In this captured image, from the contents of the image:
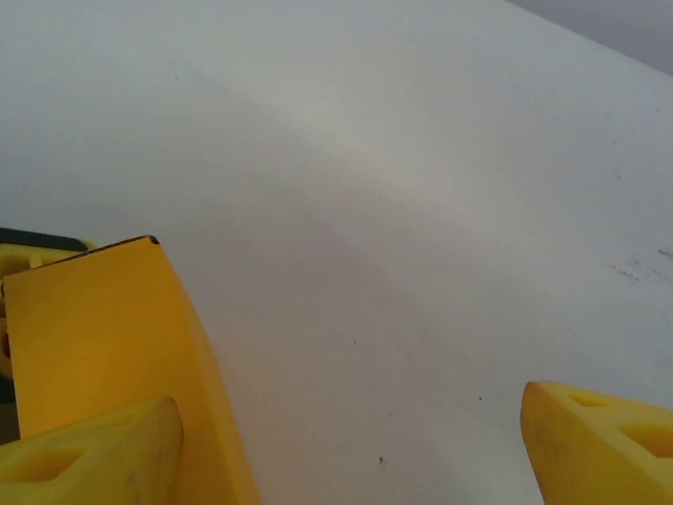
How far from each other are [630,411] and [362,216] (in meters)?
0.178

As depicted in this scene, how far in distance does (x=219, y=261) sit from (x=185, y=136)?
3.78 inches

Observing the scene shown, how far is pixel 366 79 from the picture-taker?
289 millimetres

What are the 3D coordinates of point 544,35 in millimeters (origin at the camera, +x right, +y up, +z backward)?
(155, 163, -306)

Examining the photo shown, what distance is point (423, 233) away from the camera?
9.32 inches

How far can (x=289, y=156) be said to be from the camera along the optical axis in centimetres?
26.1

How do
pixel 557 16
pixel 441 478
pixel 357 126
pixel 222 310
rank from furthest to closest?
pixel 557 16 > pixel 357 126 > pixel 222 310 > pixel 441 478

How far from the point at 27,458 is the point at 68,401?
37 mm

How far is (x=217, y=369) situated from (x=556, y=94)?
281 mm

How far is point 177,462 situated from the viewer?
9.7 cm

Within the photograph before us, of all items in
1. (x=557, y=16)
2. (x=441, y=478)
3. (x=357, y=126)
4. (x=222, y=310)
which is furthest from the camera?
(x=557, y=16)

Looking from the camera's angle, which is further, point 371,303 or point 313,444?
point 371,303

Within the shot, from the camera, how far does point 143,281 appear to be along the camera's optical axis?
4.53 inches

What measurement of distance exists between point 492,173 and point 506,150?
0.067 feet

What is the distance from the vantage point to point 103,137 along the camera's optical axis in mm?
268

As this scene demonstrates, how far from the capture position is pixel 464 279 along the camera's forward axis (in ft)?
0.736

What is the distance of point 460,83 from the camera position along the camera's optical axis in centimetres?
28.6

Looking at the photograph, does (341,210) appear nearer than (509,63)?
Yes

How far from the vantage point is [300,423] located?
19.4 cm

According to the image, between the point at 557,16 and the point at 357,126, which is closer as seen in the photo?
the point at 357,126

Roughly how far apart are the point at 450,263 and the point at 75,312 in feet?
0.585

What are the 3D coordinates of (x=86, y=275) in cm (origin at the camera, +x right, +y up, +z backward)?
(-7.1, -0.7, -11.5)

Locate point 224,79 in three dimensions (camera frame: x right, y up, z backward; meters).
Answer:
(-0.081, 0.122, -0.290)
